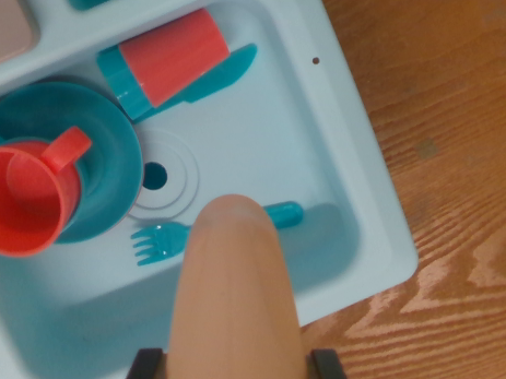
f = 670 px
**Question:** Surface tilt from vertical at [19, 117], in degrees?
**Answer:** ~82 deg

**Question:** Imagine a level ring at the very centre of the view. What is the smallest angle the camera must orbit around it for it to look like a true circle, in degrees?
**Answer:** ~16 deg

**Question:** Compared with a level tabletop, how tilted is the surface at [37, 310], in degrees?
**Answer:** ~80 deg

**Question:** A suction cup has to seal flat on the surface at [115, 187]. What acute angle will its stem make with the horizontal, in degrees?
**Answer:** ~72 deg

